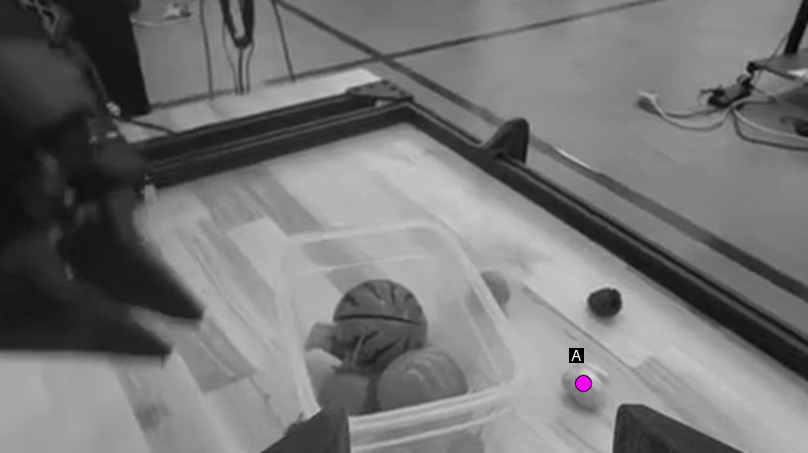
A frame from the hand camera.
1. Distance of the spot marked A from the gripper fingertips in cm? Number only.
33.6
